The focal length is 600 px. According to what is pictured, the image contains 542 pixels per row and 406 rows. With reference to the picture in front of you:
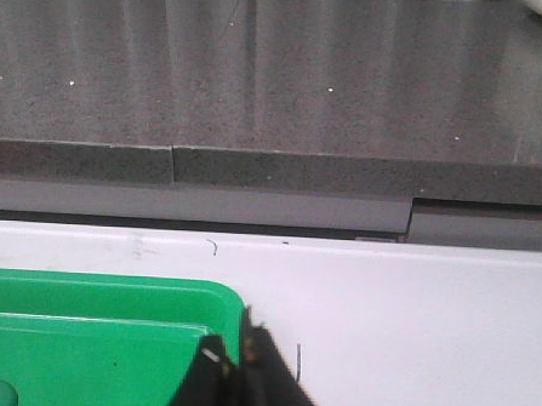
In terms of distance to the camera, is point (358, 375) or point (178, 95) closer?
point (358, 375)

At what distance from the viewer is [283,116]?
0.612 m

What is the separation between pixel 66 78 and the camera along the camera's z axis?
0.688 m

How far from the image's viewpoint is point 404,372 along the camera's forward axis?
44.7 cm

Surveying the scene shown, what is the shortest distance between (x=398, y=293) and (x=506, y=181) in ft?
0.452

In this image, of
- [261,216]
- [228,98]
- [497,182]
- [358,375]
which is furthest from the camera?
[228,98]

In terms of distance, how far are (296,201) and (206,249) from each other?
0.320ft

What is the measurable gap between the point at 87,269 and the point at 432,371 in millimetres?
304

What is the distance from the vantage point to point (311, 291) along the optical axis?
1.715 ft

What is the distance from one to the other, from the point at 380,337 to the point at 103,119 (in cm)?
33.8

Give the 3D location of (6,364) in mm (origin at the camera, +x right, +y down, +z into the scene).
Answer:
(-195, 119, 427)

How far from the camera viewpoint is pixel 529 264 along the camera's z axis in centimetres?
57.3

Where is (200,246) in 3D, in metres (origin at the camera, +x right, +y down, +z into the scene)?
(-0.068, 0.042, 0.574)

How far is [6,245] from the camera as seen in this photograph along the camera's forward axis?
0.561m

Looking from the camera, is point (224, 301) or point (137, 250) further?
point (137, 250)

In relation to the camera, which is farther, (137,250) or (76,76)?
(76,76)

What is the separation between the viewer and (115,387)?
415 millimetres

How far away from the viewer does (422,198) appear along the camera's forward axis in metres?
0.560

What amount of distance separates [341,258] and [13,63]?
1.546ft

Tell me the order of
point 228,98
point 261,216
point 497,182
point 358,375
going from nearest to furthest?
point 358,375 → point 497,182 → point 261,216 → point 228,98

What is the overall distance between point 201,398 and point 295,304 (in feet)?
1.399

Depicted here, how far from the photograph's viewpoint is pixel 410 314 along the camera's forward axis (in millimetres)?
504

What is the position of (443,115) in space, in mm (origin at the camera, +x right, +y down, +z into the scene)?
(175, -89, 629)
